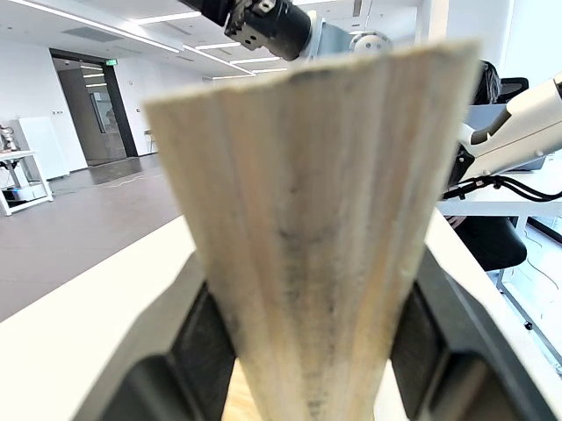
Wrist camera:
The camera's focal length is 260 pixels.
Q1. From the camera's point of view, is the spot at pixel (254, 381) or the leg seen at (326, 219) farther away?
A1. The spot at pixel (254, 381).

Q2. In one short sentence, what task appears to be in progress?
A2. A gripper appears to be holding a piece of wood over a table, perhaps to move or place it.

Q3. Please tell me the depth of the spot at pixel (205, 319) as seen from the camera.
A3. 6.1 cm.

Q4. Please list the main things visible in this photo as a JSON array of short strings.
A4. ["wooden block", "gripper fingers", "white tabletop", "robot arms", "black cables", "doorway", "green exit sign", "ceiling lights", "grey floor"]

Q5. what depth is the spot at pixel (543, 141) at
A5. 27.0 cm.

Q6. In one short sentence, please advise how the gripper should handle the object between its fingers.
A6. Keep a firm, even grip on its opposite sides and move it slowly so that it does not slip or strike anything.

